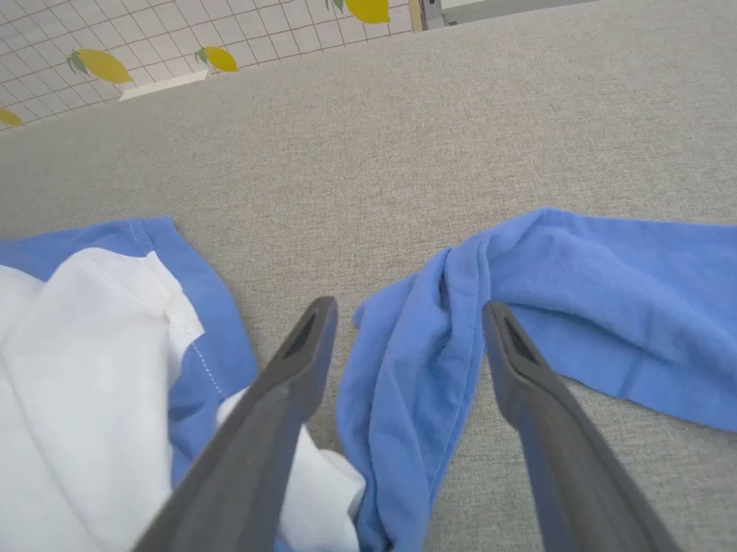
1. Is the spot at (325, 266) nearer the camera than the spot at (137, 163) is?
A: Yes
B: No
A
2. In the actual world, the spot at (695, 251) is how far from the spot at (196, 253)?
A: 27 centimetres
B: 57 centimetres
A
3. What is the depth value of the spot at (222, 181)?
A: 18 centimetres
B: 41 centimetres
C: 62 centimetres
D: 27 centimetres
D
